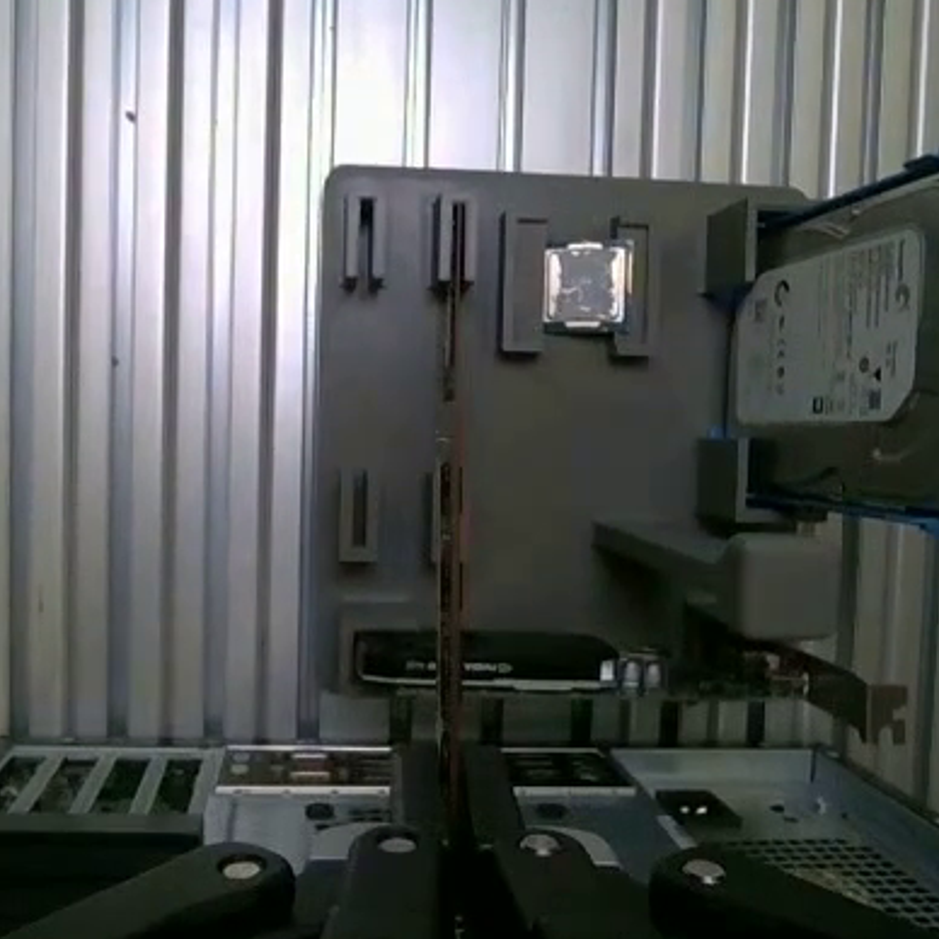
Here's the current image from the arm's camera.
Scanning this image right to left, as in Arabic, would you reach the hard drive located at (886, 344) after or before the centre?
Before.
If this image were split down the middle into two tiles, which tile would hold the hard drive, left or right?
Right.
